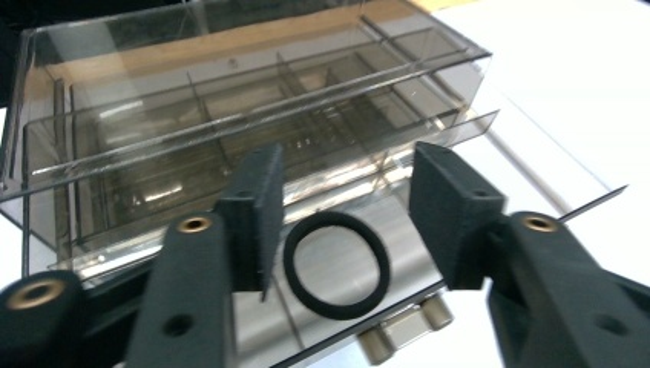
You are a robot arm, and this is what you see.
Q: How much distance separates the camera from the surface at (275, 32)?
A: Its depth is about 259 mm.
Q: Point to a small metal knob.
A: (399, 338)
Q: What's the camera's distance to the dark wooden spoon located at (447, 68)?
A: I can't tell, because I don't see any dark wooden spoon.
